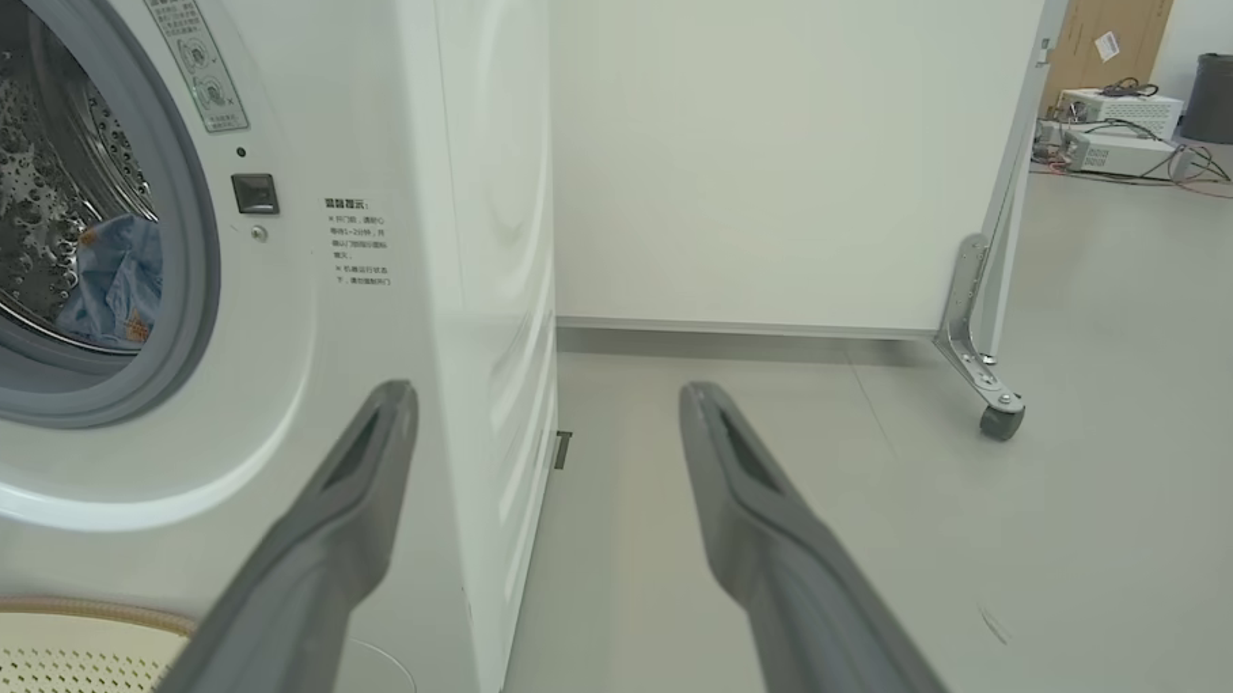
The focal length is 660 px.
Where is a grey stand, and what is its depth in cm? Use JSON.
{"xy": [953, 339], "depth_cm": 101.7}
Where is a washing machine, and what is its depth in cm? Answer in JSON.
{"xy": [97, 37], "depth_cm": 32.8}
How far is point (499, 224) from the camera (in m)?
0.497
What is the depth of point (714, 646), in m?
0.665
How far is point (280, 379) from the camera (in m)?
0.418
